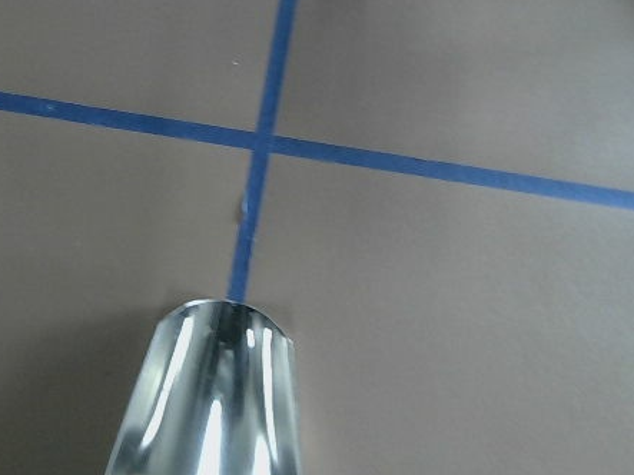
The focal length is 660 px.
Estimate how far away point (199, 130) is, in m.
0.367
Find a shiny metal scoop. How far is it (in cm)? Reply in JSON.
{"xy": [205, 455], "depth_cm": 33.3}
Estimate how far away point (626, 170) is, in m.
0.374
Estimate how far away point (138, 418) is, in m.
0.337
